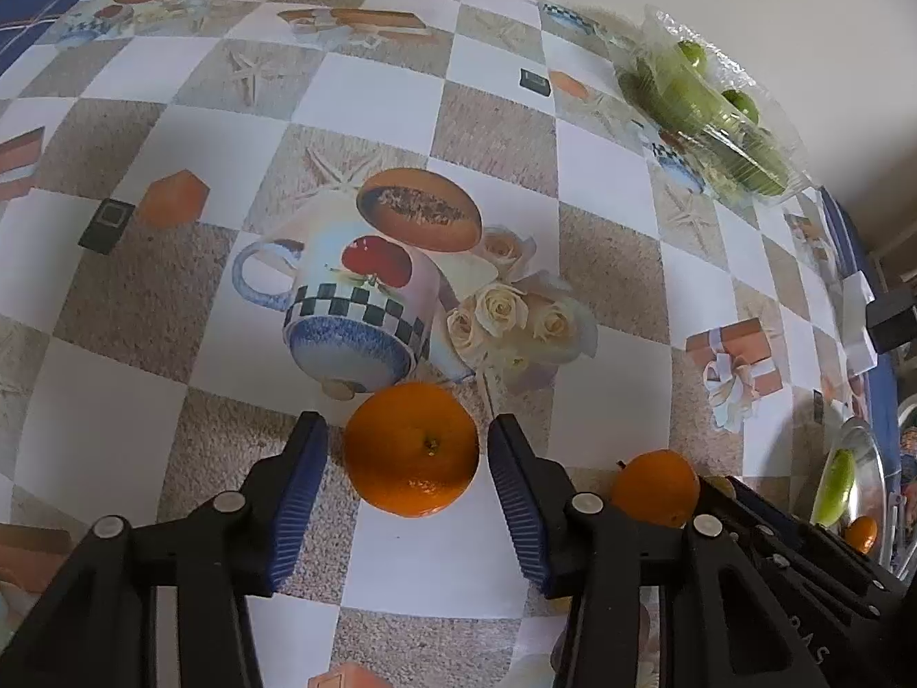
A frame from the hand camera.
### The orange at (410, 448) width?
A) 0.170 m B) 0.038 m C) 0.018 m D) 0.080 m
B) 0.038 m

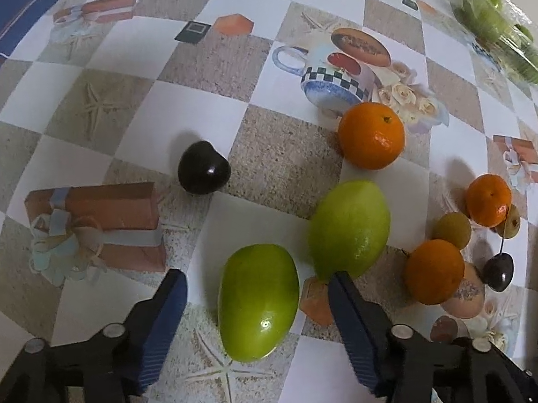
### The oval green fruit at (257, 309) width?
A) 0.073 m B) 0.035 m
B) 0.035 m

